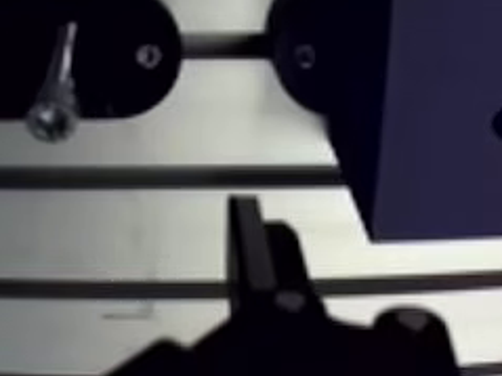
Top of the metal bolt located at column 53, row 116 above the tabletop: 0.056 m
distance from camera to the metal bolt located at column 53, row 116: 0.234 m
